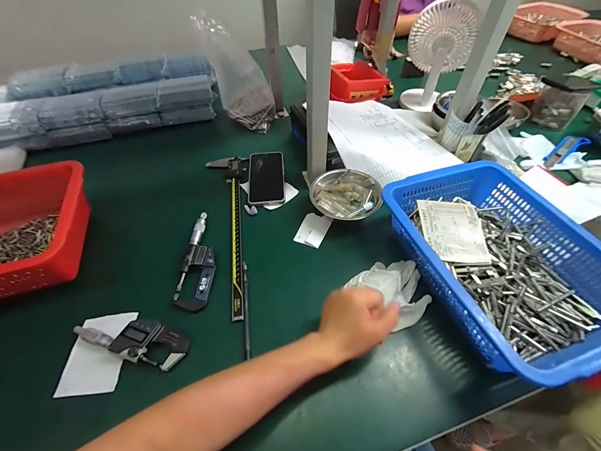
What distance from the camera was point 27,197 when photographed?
574 mm

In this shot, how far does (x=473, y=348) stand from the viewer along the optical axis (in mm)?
360

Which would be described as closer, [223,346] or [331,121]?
[223,346]

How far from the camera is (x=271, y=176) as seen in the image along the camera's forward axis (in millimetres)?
862

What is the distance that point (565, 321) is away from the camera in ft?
1.197

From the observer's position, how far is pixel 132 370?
37.9 cm

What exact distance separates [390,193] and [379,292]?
0.536 ft

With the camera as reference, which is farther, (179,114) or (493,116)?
(179,114)

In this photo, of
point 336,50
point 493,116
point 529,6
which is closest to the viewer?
point 493,116

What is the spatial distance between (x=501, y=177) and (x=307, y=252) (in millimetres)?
351

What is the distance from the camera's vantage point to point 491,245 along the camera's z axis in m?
0.417

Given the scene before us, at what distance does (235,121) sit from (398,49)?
74.3 centimetres

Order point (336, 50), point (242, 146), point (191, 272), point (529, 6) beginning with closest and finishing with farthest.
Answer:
point (191, 272)
point (242, 146)
point (336, 50)
point (529, 6)

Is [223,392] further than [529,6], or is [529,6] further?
[529,6]

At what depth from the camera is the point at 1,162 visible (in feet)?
2.225

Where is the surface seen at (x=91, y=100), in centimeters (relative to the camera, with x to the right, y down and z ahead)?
(-50.6, -30.1, 71.9)

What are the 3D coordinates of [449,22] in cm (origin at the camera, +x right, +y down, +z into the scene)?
(35.4, -48.1, 68.0)

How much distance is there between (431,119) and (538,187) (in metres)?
0.281

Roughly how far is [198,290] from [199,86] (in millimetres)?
568

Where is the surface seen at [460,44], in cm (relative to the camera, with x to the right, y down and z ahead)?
(39.4, -44.5, 70.4)

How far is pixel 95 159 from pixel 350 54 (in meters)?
0.869

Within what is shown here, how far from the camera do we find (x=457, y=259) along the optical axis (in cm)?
39.7

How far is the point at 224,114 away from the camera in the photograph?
796 mm
